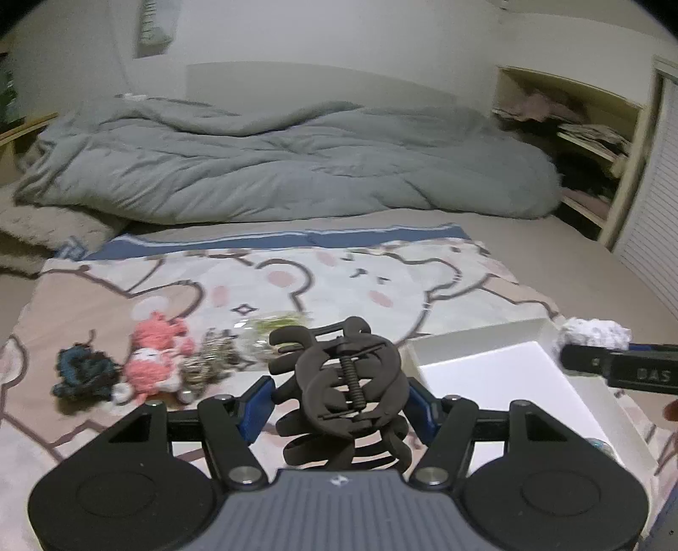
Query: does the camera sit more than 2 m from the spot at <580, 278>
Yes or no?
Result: no
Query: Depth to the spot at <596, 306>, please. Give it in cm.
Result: I'd estimate 59.9 cm.
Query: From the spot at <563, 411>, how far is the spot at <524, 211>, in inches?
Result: Somewhere around 33.3 in.
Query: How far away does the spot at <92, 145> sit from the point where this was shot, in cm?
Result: Close to 48.1 cm.
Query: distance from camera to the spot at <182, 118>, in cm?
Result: Estimated at 72.5 cm.
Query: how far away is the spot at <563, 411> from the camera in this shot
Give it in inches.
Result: Estimated at 13.6 in.
